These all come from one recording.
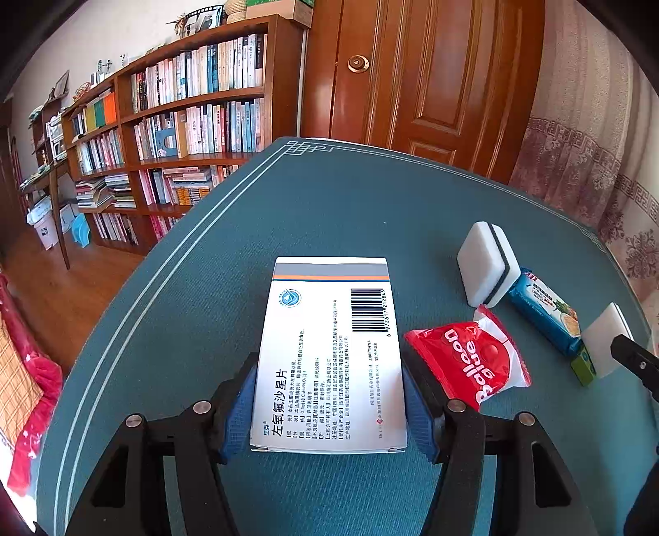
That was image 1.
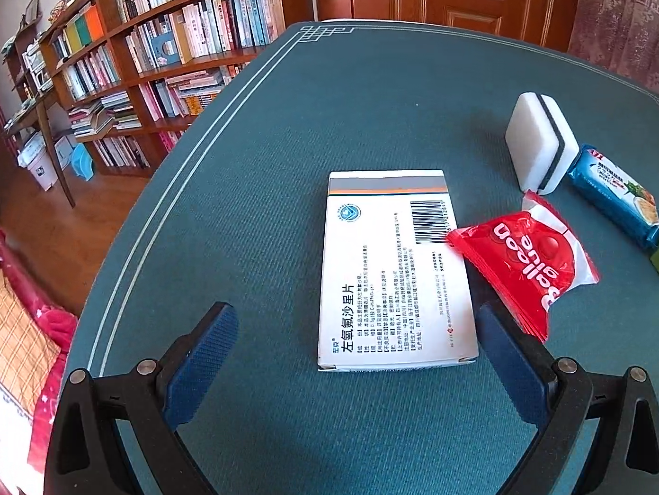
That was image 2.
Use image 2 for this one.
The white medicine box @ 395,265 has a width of 62 mm.
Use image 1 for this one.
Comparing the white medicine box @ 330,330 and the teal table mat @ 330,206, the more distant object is the teal table mat.
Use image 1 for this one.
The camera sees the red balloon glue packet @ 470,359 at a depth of 121 mm.
